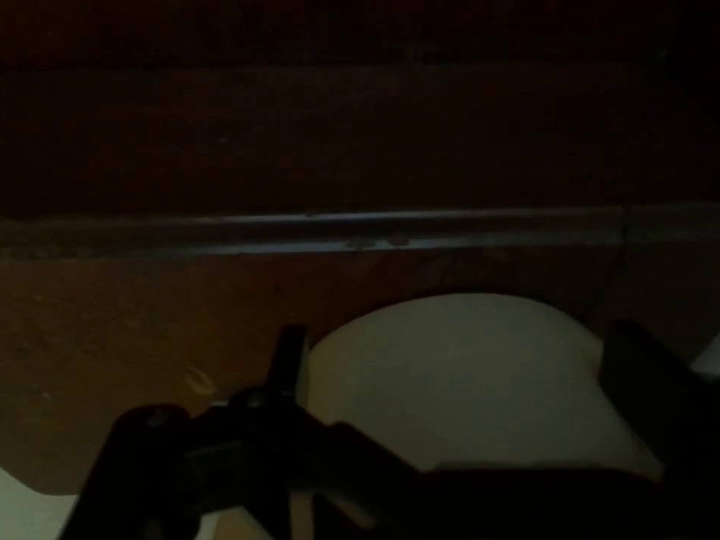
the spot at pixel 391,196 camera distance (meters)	0.196
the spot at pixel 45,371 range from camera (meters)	0.233
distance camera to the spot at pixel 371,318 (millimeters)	198
